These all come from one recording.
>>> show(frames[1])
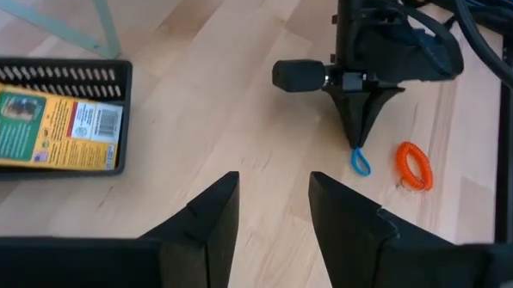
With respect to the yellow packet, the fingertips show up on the right side of the frame.
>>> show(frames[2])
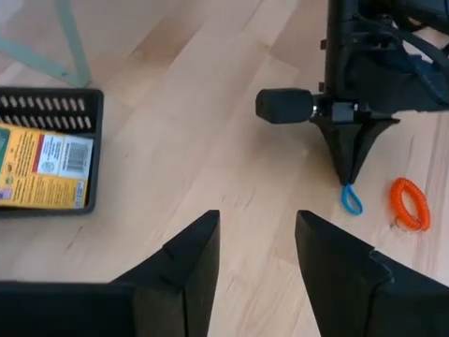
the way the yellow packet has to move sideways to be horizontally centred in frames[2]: right.
